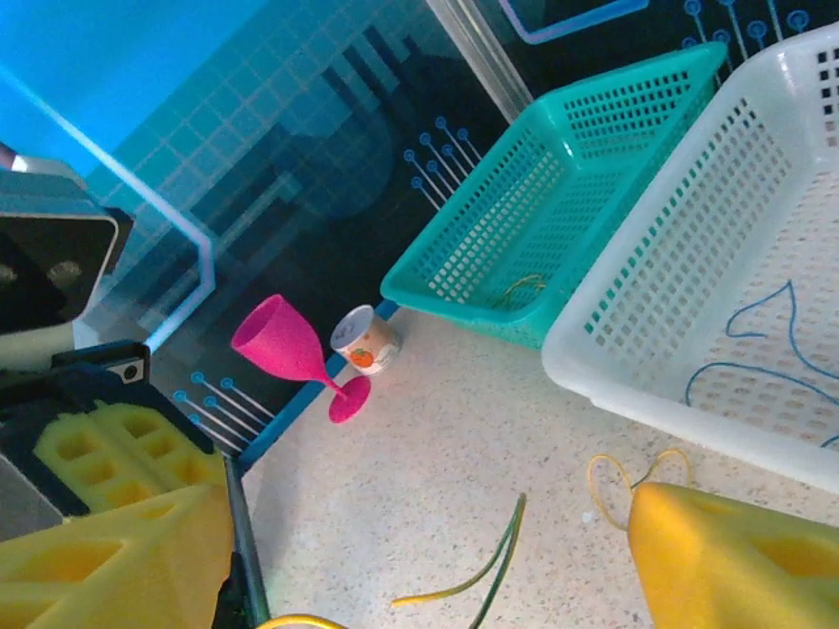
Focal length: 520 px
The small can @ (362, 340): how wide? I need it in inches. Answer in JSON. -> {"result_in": 3.6}
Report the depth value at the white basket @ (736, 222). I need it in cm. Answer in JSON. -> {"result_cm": 40.7}
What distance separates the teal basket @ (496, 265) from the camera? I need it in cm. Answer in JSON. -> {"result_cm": 64.9}
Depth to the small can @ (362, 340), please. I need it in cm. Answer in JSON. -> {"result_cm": 65.2}
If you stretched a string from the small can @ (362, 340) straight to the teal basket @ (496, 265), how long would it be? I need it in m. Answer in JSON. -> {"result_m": 0.194}
